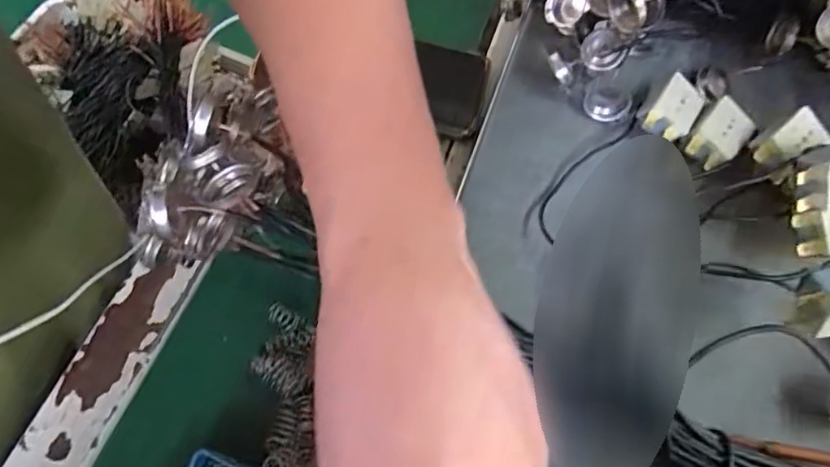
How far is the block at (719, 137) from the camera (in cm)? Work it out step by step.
Opposite edges: (742, 109), (696, 160)
Physical span: about 4.3 cm
Span in pixels = sqrt((742 - 696)^2 + (160 - 109)^2) = 69 px
Focal length: about 530 px
Distance from the camera = focal length * physical span / span in pixels = 530 * 4.3 / 69 = 33.0 cm
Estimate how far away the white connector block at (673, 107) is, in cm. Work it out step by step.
Opposite edges: (690, 81), (645, 130)
Physical span: about 4.3 cm
Span in pixels = sqrt((690 - 645)^2 + (130 - 81)^2) = 67 px
Distance from the camera = focal length * physical span / span in pixels = 530 * 4.3 / 67 = 34.0 cm
